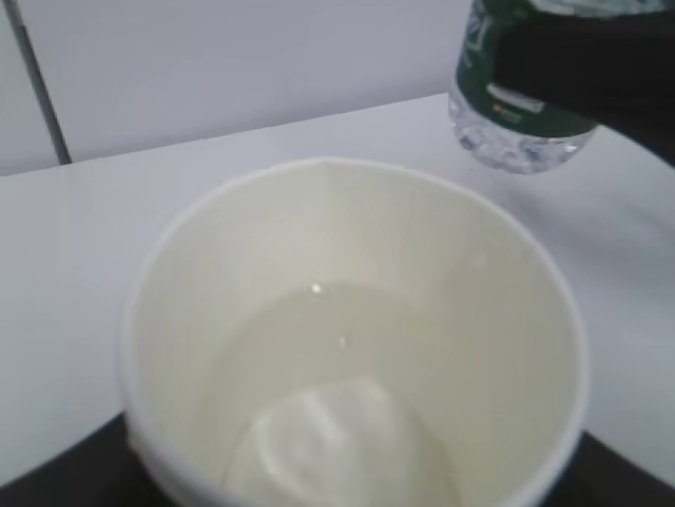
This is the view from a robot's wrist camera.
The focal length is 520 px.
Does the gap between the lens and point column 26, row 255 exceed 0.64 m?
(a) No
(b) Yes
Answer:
(a) No
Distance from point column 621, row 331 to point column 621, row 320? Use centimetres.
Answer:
0.7 cm
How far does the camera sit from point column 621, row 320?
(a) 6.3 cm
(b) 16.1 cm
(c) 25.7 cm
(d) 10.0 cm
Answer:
(c) 25.7 cm
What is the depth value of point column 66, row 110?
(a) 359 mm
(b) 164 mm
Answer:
(a) 359 mm
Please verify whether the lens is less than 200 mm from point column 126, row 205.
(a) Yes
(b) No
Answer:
(b) No
